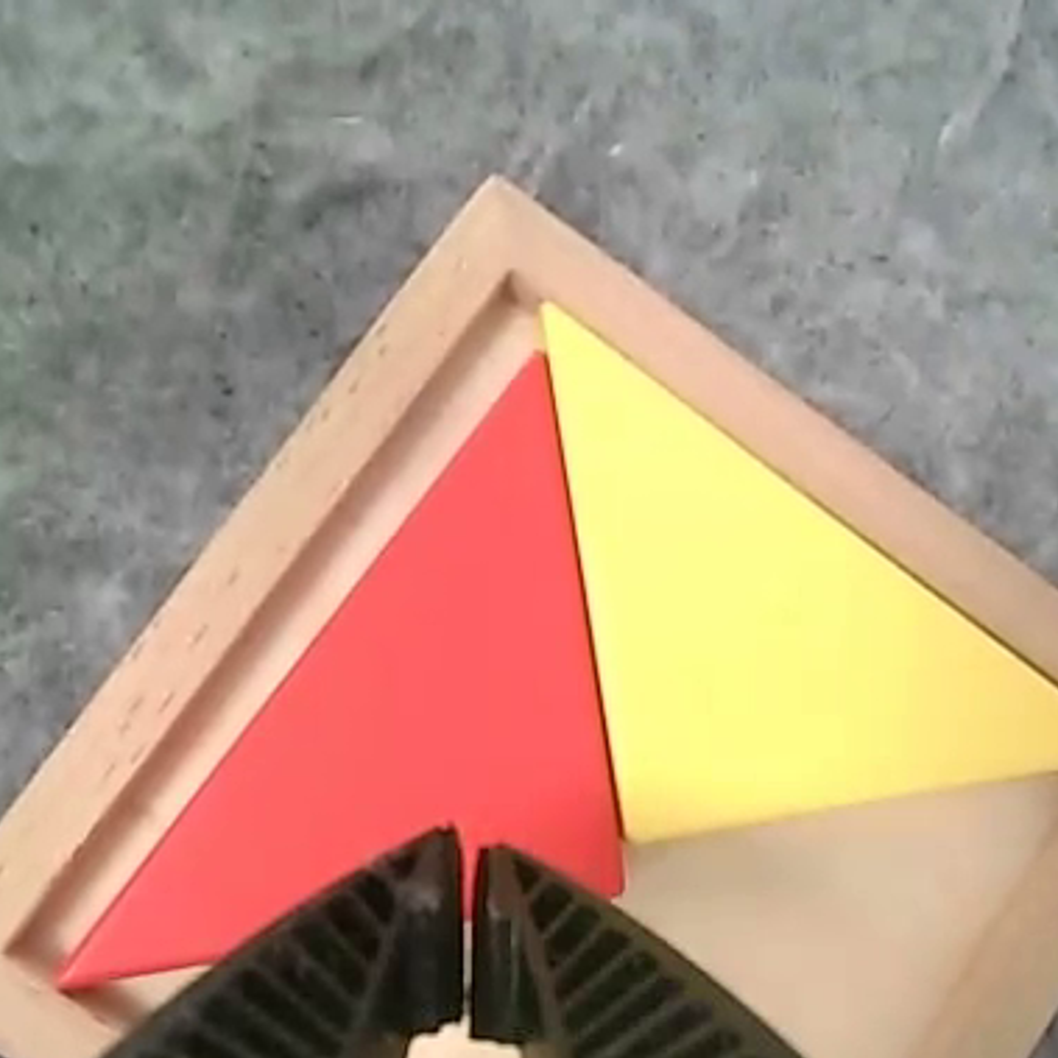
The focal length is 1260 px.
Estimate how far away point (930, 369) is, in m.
0.175
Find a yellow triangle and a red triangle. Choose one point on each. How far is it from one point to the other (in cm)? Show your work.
Yellow triangle: at (785, 671), depth ≈ 16.0 cm
Red triangle: at (442, 704), depth ≈ 15.4 cm
Difference in the image plane ≈ 4.3 cm
Depth difference = 16.0 - 15.4 = 0.6 cm
Total distance = √(difference in the image plane² + depth difference²) = √(4.3² + 0.6²) = 4.3 cm
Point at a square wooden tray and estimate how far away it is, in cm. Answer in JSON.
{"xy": [908, 936], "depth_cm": 16.8}
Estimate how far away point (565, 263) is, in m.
0.163
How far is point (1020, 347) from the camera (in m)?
0.176
